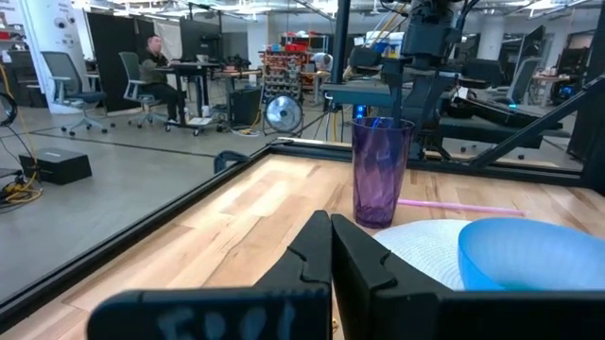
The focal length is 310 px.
### Could you work out how far sideways the hand has to go to line up with the thin pink straw?
right 139 millimetres

### Teleop check — nudging the hand 100 millimetres forward, would it still be short of the thin pink straw?
yep

